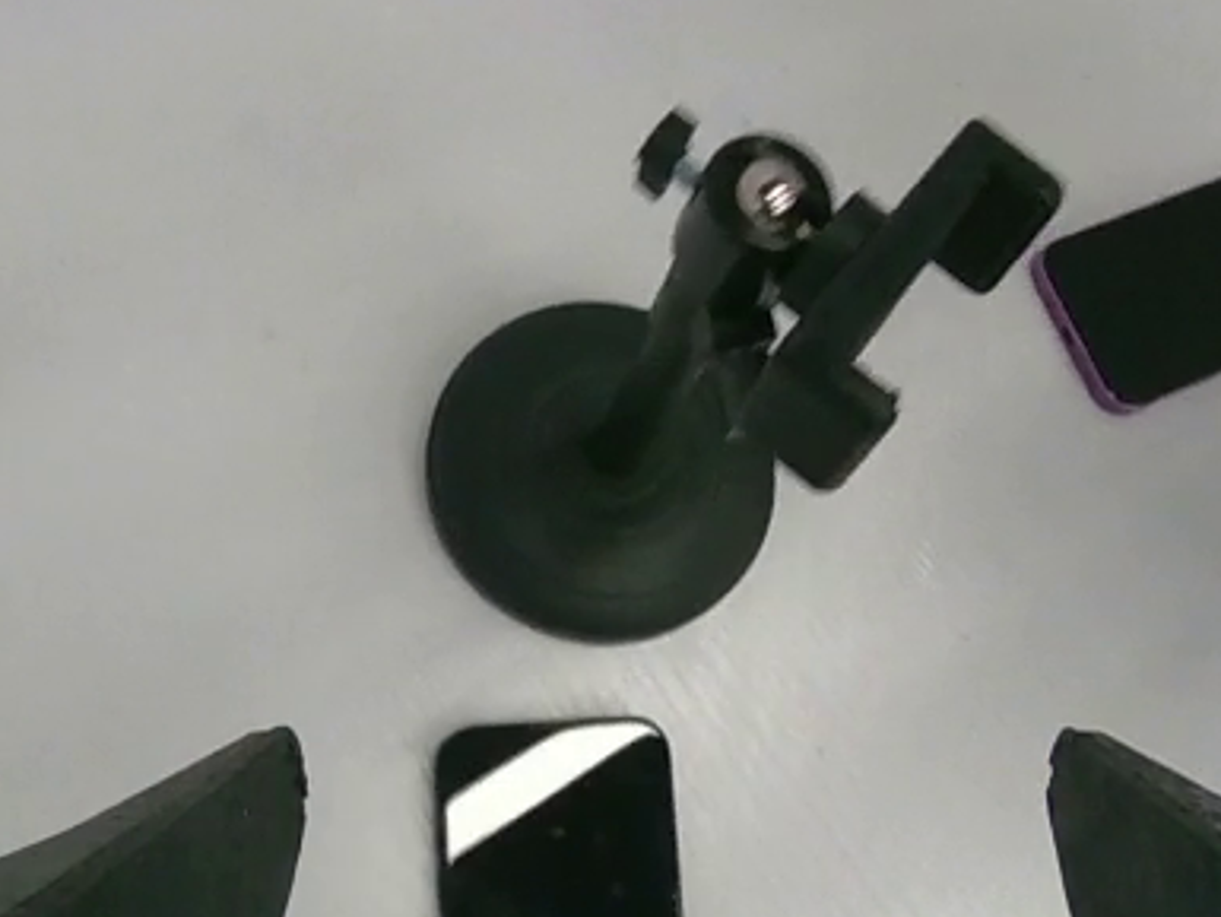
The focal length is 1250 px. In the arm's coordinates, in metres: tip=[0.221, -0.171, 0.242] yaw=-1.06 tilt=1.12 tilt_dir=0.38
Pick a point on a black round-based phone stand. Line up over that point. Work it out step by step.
Black round-based phone stand: at (594, 556)
Spot straight below the gripper: (483, 830)
Offset right in the image ≈ 0.030 m
Offset up in the image ≈ 0.082 m
Image right, in the arm's axes = (cos(yaw), sin(yaw)) = (cos(-1.06), sin(-1.06)) = (0.489, -0.872)
Image up, in the arm's axes = (-sin(yaw), cos(yaw)) = (0.872, 0.489)
Move = offset right · image right + offset up · image up = 0.030 · (0.489, -0.872) + 0.082 · (0.872, 0.489) = (0.086, 0.014) m
Goal = tip + move = (0.221, -0.171) + (0.086, 0.014) = (0.307, -0.157) m
Length of the move = √(0.086² + 0.014²) = 0.087 m
Lined up already (within 0.02 m)? 0.087 ≥ 0.02, so no
